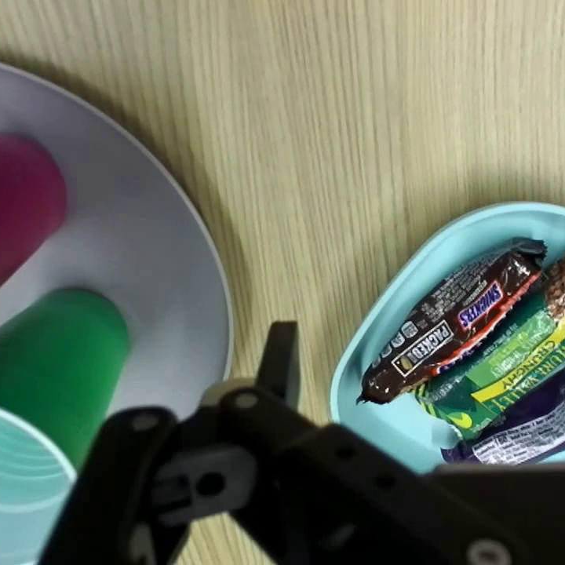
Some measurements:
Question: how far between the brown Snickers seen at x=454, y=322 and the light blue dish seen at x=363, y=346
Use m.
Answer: ~0.054 m.

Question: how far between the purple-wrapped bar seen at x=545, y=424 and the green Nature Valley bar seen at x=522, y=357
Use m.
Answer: ~0.047 m.

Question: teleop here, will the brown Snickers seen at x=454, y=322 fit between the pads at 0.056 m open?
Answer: Yes.

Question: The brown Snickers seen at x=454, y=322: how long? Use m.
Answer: ~0.125 m.

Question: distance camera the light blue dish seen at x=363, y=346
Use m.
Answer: ~0.323 m.

